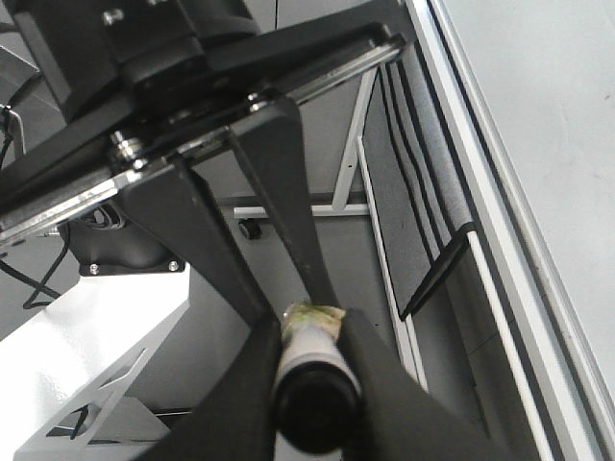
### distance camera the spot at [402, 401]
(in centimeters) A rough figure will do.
Roughly 7 centimeters from the viewpoint.

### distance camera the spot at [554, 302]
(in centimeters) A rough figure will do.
Depth: 37 centimeters.

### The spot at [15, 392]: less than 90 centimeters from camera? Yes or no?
yes

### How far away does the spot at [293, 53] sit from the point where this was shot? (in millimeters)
It's 139 millimeters away.

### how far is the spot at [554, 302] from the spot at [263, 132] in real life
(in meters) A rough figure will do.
About 0.33 meters, straight-line.

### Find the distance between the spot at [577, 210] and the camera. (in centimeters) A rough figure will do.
That's 35 centimeters.

